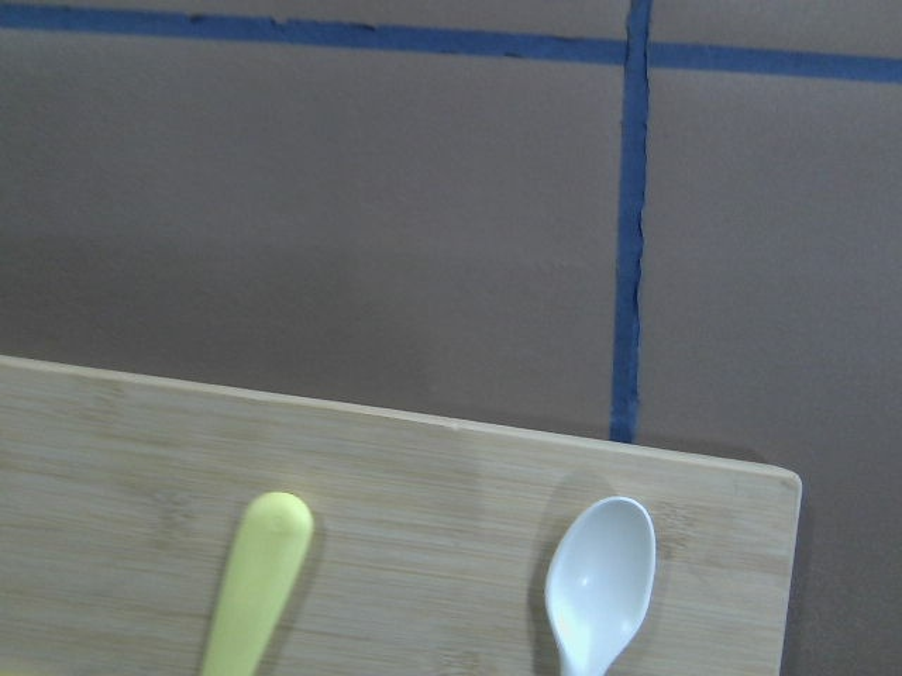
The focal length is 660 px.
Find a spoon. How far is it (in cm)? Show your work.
Position in the image: (599, 578)
Opposite edges: (546, 586), (651, 586)
Size in the image = 651 − 546 = 105 px
Physical size ≈ 3.5 cm
Distance = focal length × physical size / size in the image = 660 × 3.5 / 105 = 22.0 cm
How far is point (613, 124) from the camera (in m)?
0.24
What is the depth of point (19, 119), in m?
0.24
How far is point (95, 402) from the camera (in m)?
0.22
